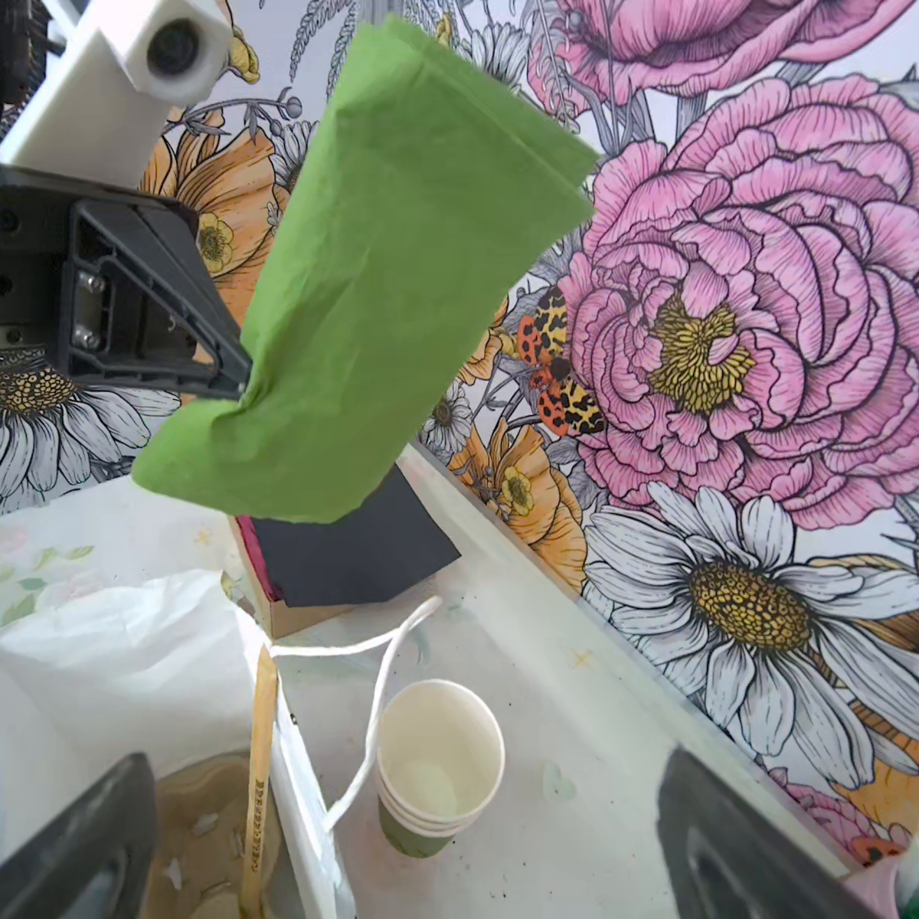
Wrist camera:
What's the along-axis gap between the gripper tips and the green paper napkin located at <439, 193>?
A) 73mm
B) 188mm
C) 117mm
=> C) 117mm
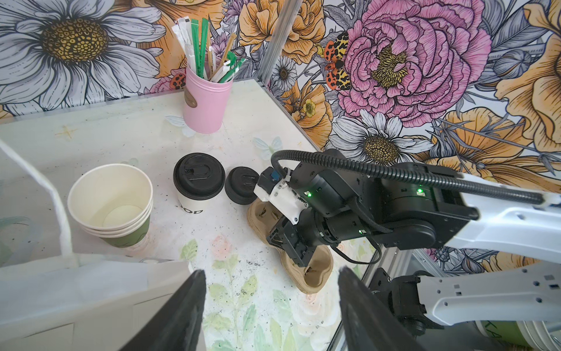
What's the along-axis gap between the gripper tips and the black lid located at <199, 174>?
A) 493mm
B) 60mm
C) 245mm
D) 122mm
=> C) 245mm
